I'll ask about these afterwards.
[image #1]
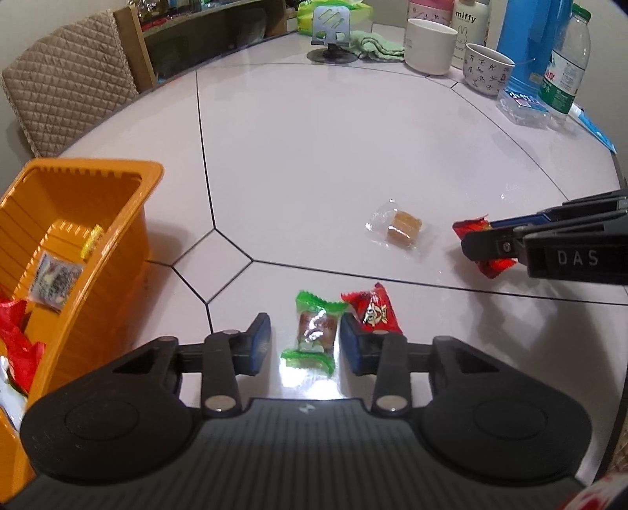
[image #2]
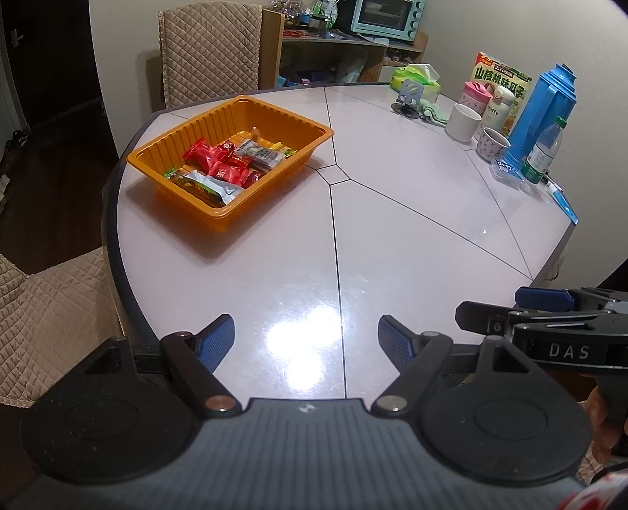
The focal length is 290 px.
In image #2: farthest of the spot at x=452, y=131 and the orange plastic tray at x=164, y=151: the spot at x=452, y=131
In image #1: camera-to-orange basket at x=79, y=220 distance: 21.9 centimeters
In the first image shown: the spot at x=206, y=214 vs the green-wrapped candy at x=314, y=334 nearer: the green-wrapped candy at x=314, y=334
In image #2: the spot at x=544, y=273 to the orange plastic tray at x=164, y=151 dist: 73.8 centimeters
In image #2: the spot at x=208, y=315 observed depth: 31.8 centimeters
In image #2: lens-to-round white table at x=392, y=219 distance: 45.6 centimeters
